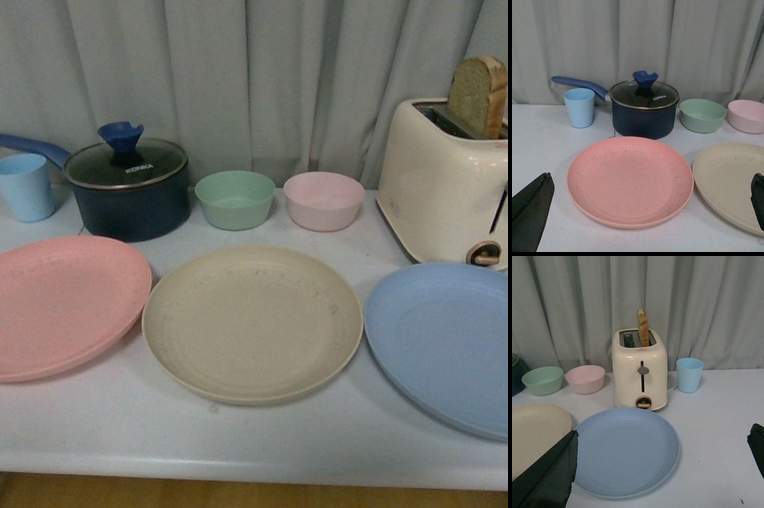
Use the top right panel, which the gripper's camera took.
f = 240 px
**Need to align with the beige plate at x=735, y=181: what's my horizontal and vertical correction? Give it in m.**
0.199 metres right and 0.252 metres down

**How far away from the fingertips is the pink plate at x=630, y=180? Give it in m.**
0.369 metres

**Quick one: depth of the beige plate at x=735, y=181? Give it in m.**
0.455 metres

